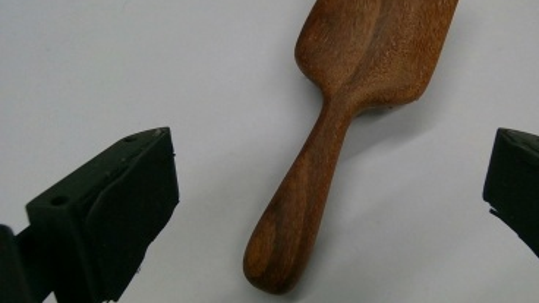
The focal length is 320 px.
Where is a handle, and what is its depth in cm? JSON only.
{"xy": [279, 249], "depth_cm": 14.9}
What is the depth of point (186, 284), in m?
0.163
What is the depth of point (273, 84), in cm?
21.9
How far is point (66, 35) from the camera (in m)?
0.244
